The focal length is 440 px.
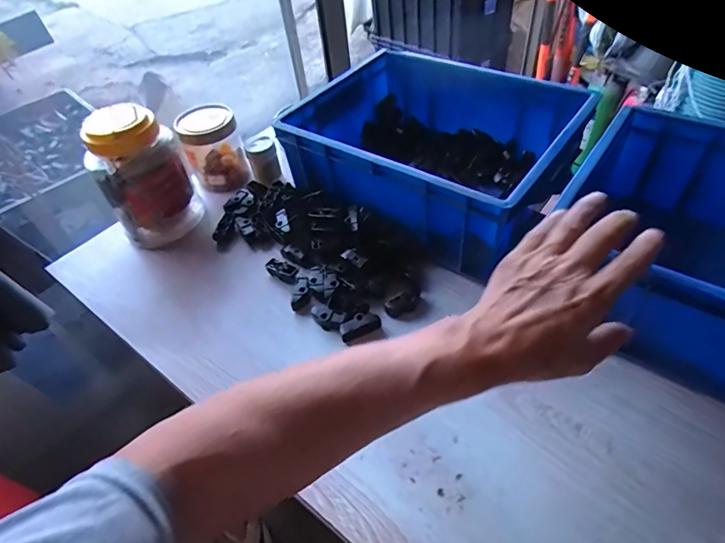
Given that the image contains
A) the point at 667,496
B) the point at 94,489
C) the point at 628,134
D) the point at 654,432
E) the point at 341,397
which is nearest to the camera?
the point at 94,489

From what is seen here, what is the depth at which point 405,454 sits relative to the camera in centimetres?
40.5

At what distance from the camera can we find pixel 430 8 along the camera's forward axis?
6.450 feet

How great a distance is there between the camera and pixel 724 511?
0.360 metres

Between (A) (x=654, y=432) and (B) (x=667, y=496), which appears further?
(A) (x=654, y=432)

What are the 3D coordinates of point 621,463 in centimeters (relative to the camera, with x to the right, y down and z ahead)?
(22.7, 16.8, 38.9)

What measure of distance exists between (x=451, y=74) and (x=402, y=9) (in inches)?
66.88

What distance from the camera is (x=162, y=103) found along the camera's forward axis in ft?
4.186

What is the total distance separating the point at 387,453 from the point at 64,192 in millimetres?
984

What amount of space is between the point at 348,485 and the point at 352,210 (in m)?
0.332

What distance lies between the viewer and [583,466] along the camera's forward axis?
1.261ft

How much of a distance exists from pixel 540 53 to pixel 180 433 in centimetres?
190.1

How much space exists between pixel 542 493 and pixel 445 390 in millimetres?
149

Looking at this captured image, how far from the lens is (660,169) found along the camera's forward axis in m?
0.550

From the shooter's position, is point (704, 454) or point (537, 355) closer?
point (537, 355)

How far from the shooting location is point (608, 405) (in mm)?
420

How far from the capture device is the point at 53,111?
133.9cm

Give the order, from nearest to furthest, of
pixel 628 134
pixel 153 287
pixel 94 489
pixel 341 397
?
pixel 94 489 → pixel 341 397 → pixel 628 134 → pixel 153 287

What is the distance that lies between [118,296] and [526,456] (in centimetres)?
51.2

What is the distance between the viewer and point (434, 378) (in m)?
0.308

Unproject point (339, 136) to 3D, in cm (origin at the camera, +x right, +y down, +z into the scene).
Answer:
(-3.5, -20.4, 67.1)

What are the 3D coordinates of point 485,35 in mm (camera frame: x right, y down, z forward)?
(552, -1061, 1997)

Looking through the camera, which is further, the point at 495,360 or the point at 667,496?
the point at 667,496
